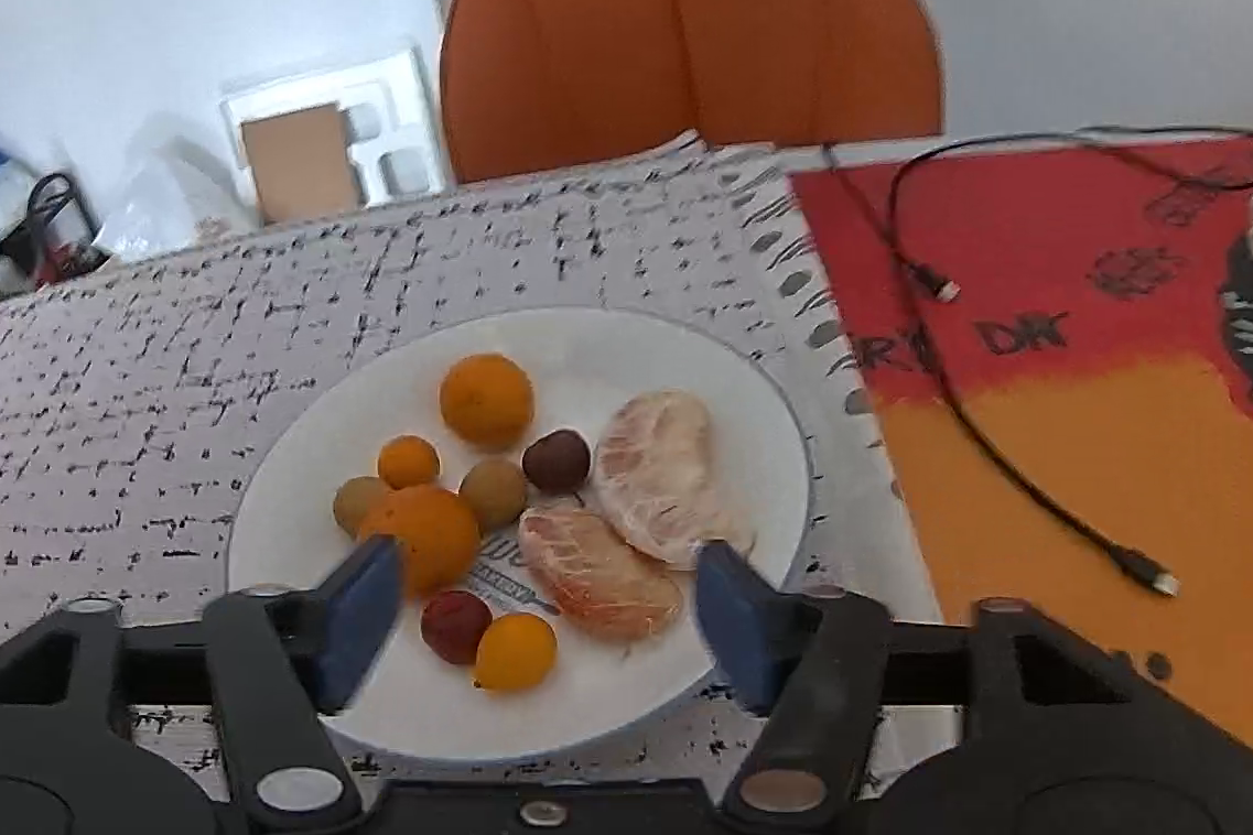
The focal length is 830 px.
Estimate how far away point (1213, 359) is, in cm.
30.2
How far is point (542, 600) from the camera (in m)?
0.28
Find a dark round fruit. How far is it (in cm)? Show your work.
Location: (553, 462)
Endpoints: (528, 479), (589, 448)
Size in pixels = √((589 − 528)² + (479 − 448)²) = 68 px
Actual size ≈ 2.5 cm
Distance from the camera = focal length × actual size ÷ size in pixels = 830 × 2.5 ÷ 68 = 30.5 cm
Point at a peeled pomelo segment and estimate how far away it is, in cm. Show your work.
Location: (658, 491)
Endpoints: (601, 508), (712, 466)
Size in pixels = √((712 − 601)² + (508 − 466)²) = 119 px
Actual size ≈ 4.2 cm
Distance from the camera = focal length × actual size ÷ size in pixels = 830 × 4.2 ÷ 119 = 29.3 cm
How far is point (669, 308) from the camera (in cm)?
40.3
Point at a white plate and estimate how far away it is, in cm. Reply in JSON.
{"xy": [419, 705], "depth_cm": 24.0}
